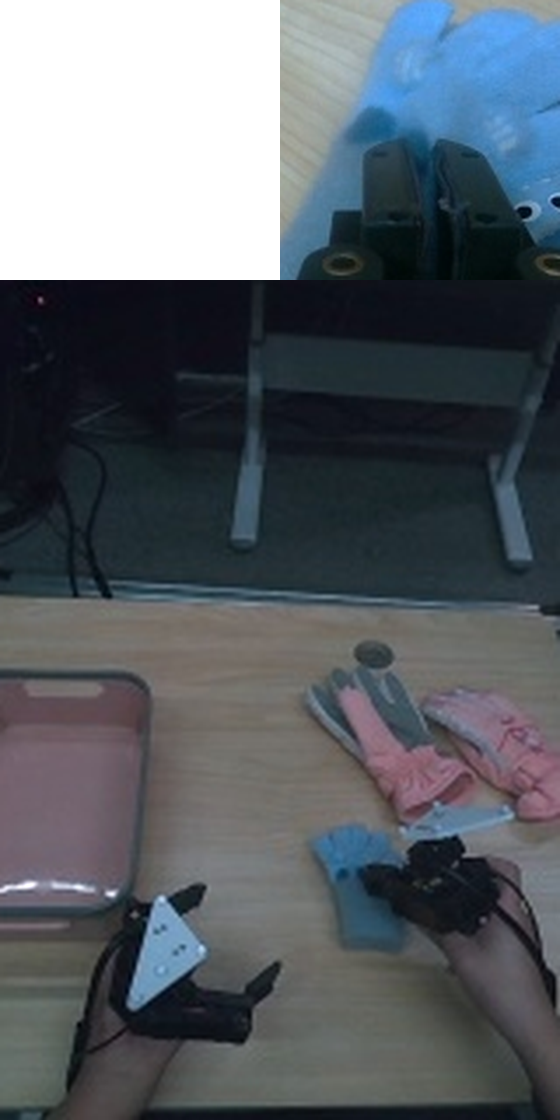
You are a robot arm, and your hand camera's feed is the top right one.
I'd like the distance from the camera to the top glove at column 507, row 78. Approximately 12.8 centimeters.
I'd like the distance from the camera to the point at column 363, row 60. Approximately 17.4 centimeters.
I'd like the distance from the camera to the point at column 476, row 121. Approximately 12.1 centimeters.
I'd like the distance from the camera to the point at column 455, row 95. Approximately 12.5 centimeters.
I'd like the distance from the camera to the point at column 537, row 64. Approximately 13.2 centimeters.
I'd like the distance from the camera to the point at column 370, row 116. Approximately 13.4 centimeters.
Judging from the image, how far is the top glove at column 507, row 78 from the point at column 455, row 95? My estimate is 1.4 centimeters.
